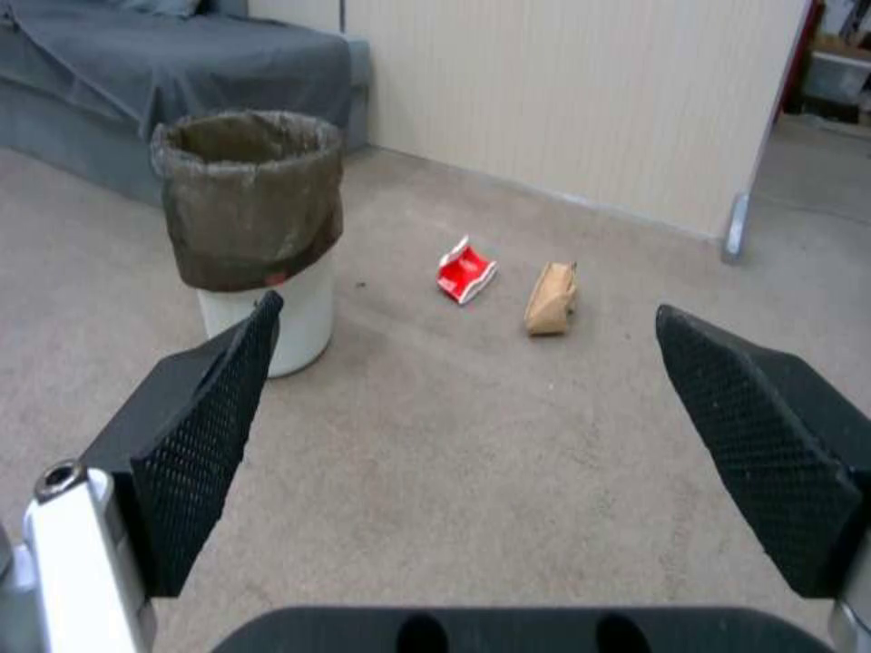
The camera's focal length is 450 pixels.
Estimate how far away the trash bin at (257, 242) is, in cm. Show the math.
Physical span: about 21.5 cm
Edges: (173, 244), (335, 242)
Span in pixels = sqrt((335 - 173)^2 + (244 - 242)^2) = 162 px
Distance from the camera = focal length * physical span / span in pixels = 450 * 21.5 / 162 = 59.7 cm
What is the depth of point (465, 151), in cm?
154.6
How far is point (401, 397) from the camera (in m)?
0.694
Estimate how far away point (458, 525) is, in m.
0.533
